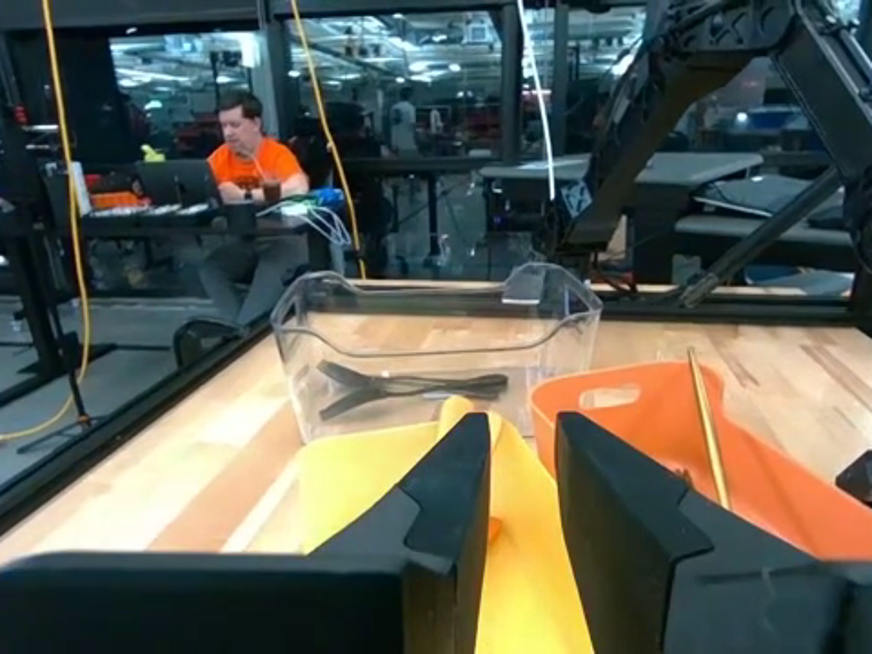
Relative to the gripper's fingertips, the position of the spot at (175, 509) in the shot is lower.
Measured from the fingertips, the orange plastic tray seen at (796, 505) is 30.4 centimetres away.
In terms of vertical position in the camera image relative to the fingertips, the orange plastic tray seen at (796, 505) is further down.
